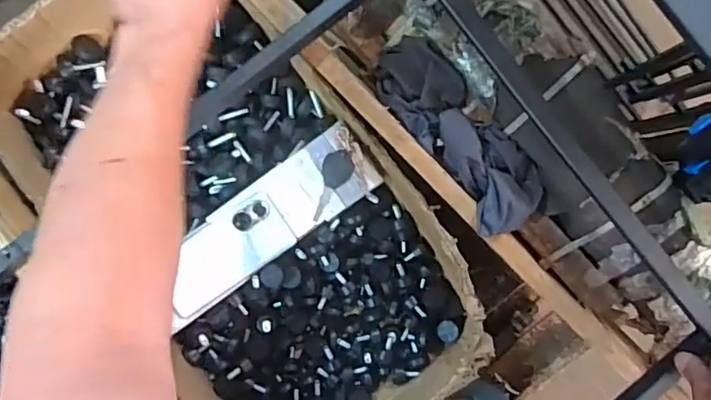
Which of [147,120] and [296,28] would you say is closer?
[147,120]

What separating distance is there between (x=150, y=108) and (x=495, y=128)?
13.34 inches

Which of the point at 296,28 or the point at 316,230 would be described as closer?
the point at 296,28

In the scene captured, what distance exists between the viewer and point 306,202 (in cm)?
67.9

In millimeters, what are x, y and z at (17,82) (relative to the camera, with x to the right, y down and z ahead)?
(-391, -135, 707)

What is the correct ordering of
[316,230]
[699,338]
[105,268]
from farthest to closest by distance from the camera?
[316,230] > [699,338] > [105,268]

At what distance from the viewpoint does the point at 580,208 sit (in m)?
0.584

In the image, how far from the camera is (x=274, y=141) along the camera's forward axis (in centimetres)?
72.7

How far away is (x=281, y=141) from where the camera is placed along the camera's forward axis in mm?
721

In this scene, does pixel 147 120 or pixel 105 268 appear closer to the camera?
pixel 105 268

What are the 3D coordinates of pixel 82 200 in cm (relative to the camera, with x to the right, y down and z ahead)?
(-16.9, 0.1, 37.1)

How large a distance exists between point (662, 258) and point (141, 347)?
18.18 inches

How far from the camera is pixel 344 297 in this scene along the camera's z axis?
28.31 inches

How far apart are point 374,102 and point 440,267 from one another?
0.741 ft

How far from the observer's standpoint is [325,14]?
0.558 m

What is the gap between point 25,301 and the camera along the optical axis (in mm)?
339

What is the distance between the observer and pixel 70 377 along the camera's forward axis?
12.87 inches

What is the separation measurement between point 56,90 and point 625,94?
1.264 metres

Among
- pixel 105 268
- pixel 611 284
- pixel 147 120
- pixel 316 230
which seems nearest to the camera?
pixel 105 268

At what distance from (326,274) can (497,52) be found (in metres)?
0.331

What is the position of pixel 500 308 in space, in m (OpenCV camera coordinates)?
(0.201, 0.150, 0.784)

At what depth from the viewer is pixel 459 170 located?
595 millimetres

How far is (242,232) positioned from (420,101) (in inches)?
9.93
